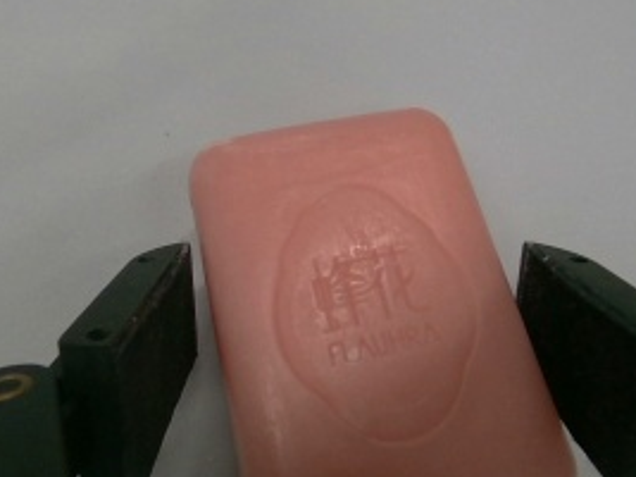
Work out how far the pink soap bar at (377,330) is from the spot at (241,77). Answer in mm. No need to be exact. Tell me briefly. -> Best guess: 81 millimetres.
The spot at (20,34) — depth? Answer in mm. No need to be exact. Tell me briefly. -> Estimated at 135 millimetres.
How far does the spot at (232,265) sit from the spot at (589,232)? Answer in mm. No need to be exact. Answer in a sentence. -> I get 89 millimetres.
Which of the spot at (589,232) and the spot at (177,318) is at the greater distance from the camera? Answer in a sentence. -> The spot at (589,232) is deeper.
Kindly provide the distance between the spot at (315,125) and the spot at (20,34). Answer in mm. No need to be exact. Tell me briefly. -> About 92 millimetres apart.
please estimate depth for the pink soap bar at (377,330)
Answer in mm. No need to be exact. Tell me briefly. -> Estimated at 86 millimetres.
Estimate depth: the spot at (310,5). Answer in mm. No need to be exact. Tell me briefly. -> Around 146 millimetres.
